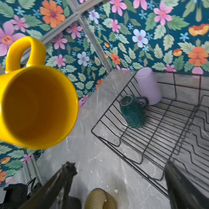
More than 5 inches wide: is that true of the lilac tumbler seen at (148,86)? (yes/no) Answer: no
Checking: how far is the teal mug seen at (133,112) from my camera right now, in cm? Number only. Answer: 40.4
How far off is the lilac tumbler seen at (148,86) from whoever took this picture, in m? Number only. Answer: 0.438
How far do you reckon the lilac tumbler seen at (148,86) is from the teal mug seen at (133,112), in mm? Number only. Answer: 114
